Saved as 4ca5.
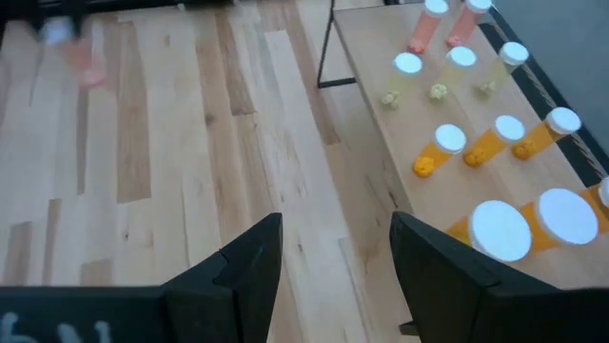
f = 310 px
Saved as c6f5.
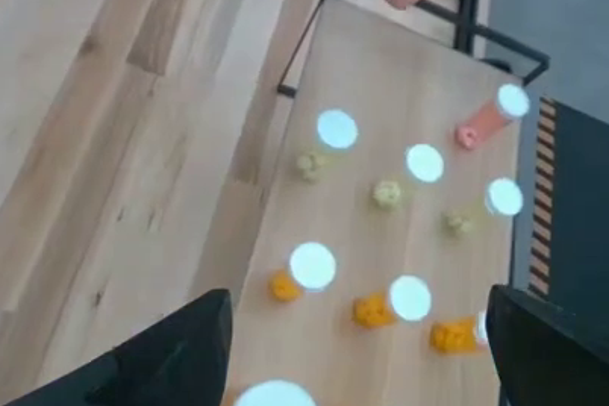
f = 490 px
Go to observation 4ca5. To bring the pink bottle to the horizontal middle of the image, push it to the left.
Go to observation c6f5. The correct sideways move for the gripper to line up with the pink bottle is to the right.
